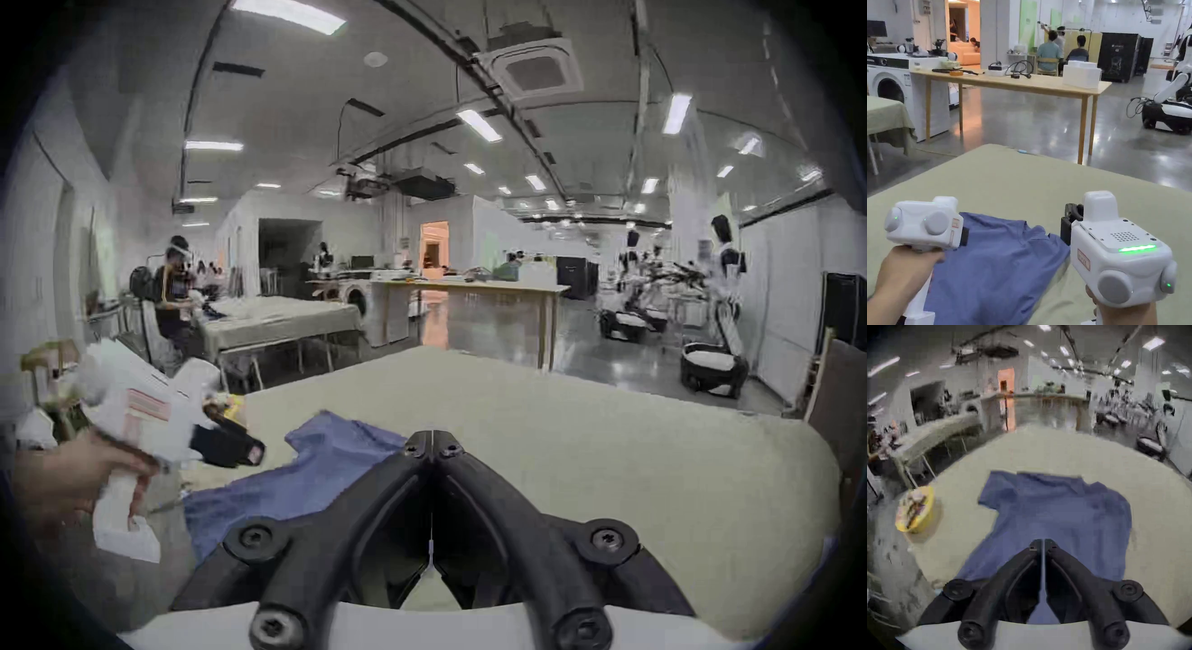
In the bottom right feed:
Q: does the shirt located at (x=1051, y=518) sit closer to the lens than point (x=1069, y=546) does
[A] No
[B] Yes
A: [A]
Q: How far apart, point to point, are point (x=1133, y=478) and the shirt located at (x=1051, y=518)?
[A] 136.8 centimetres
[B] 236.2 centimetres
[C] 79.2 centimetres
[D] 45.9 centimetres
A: [D]
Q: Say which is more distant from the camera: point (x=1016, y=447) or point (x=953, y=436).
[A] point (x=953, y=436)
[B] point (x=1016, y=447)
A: [A]
